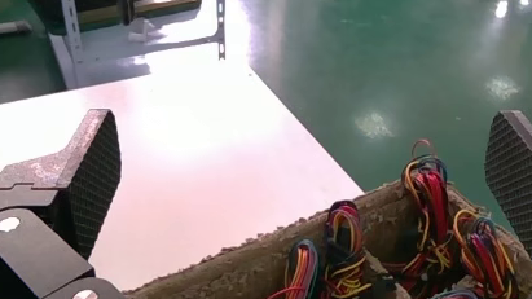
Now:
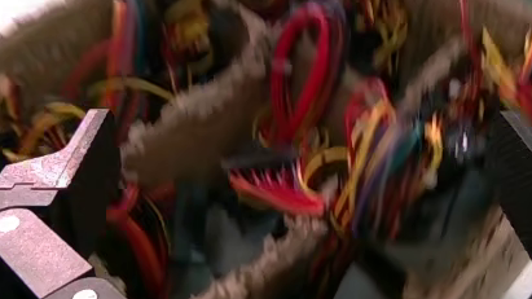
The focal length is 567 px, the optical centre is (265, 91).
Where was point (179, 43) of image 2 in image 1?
[338, 293]
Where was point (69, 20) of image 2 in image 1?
[260, 255]
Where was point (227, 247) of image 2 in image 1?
out of view
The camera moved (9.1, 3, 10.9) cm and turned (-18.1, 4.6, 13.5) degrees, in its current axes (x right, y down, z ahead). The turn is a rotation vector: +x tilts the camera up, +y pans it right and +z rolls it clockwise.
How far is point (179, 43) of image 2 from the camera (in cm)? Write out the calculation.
Same point in image 1: (338, 293)
Lens distortion: small
Corrected for the turn = (338, 293) rotated by (18.1, -4.6, -13.5) degrees = (311, 91)
Parallax in x = 311 - 179 = 132 px
Pixels from centre = 311 - 265 = 46 px
Depth = (focal length · move right - pixels from centre · move ahead) / parallax = (567 · 9.1 - 46 · 10.9) / 132 = (5159.7 - 501.4) / 132 = 4658.3 / 132 = 35.3 cm
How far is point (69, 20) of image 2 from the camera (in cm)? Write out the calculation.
Same point in image 1: (260, 255)
Lens distortion: small
Corrected for the turn = (260, 255) rotated by (18.1, -4.6, -13.5) degrees = (232, 75)
Parallax in x = 232 - 69 = 163 px
Pixels from centre = 232 - 265 = -33 px
Depth = (focal length · move right - pixels from centre · move ahead) / parallax = (567 · 9.1 - (-33) · 10.9) / 163 = (5159.7 - (-359.7)) / 163 = 5519.4 / 163 = 33.9 cm
